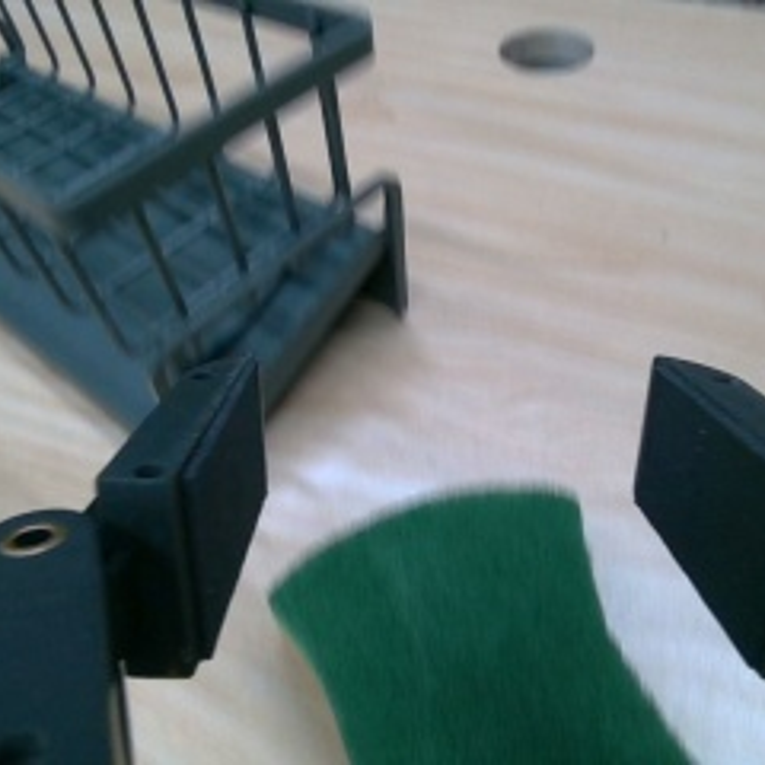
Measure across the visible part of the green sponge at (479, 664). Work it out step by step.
Actual size ≈ 6.0 cm
Endpoints: (339, 727), (602, 611)
Size in pixels = sqrt((602 - 339)^2 + (727 - 611)^2) = 287 px
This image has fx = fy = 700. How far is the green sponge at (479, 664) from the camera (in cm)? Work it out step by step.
Distance = focal length * actual size / size in pixels = 700 * 6.0 / 287 = 14.6 cm
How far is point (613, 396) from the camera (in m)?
0.22
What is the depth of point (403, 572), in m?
0.15
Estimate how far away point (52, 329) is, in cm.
23.0
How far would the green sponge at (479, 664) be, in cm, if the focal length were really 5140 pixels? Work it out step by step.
Distance = focal length * actual size / size in pixels = 5140 * 6.0 / 287 = 107.5 cm
